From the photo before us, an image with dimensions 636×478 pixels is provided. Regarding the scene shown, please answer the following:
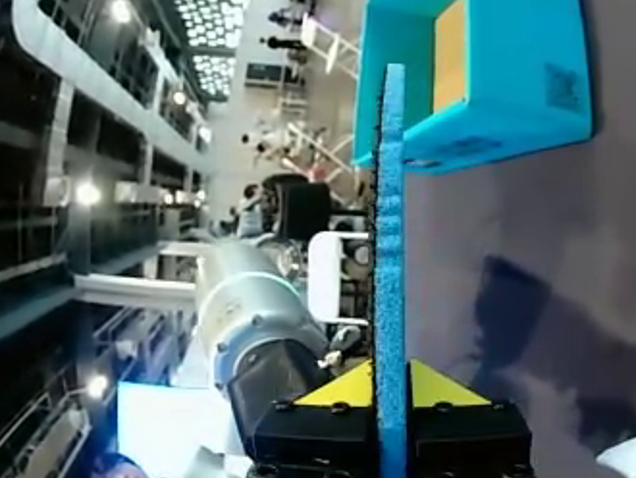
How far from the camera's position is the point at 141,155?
734.6 centimetres

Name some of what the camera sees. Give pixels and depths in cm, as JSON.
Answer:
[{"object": "insole", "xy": [388, 184], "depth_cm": 9.7}, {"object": "teal shoebox", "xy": [494, 29], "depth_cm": 27.6}]

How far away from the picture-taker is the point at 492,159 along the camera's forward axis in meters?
0.46

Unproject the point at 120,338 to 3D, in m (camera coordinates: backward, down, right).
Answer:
(-6.615, 1.802, -3.644)

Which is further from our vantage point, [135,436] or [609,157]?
[135,436]

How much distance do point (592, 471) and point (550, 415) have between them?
0.274 feet

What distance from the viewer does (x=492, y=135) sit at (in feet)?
1.17

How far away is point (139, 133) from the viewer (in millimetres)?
7289

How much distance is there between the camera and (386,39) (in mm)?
632

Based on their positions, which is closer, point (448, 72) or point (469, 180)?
point (469, 180)

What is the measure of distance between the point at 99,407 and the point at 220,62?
269.27 inches

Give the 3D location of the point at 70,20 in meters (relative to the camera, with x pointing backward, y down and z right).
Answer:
(-4.847, -3.247, -4.114)

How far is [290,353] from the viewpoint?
0.26 metres

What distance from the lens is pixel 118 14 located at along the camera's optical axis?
19.696ft

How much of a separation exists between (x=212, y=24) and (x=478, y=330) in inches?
317.67

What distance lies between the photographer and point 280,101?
22.074ft

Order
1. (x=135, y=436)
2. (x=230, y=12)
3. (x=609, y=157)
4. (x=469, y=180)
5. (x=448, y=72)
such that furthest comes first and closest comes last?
(x=230, y=12), (x=135, y=436), (x=448, y=72), (x=469, y=180), (x=609, y=157)

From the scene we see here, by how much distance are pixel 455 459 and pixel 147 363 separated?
7575mm
